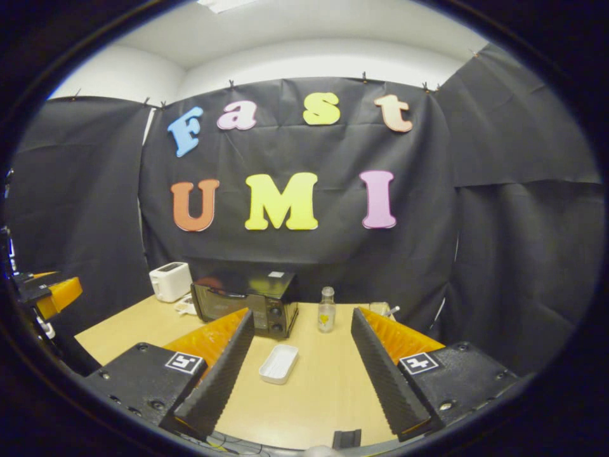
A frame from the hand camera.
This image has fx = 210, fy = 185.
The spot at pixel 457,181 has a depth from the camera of 811 mm.
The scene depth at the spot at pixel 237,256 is 976 mm.
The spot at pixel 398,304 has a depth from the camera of 924 mm.
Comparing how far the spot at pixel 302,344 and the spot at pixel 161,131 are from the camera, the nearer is the spot at pixel 302,344.
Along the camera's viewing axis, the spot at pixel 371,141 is 863 mm out.
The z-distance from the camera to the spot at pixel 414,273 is 901 mm.
